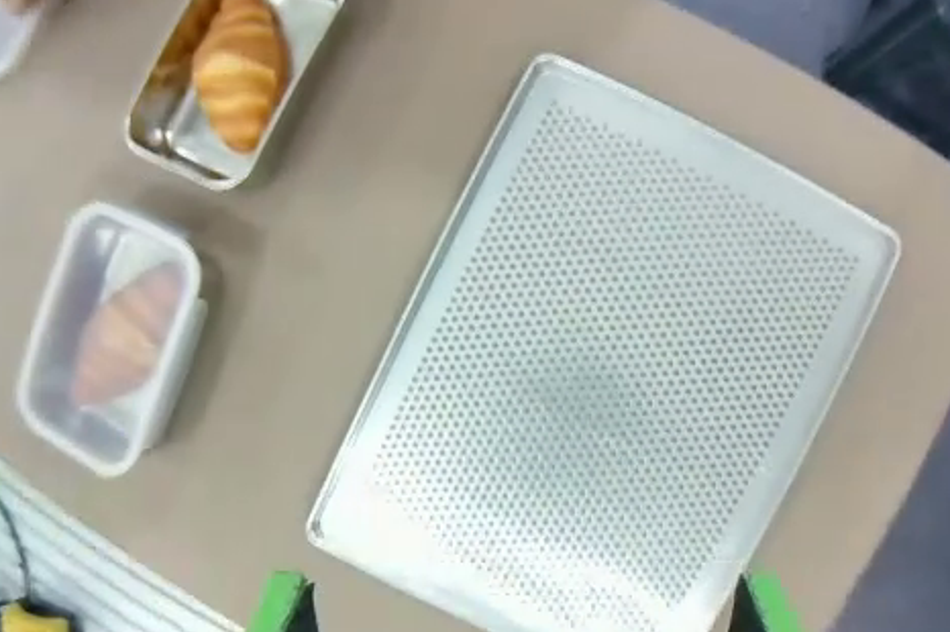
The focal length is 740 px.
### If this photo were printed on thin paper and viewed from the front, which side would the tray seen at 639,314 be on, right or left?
right

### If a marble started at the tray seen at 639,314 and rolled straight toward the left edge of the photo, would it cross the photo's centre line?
yes

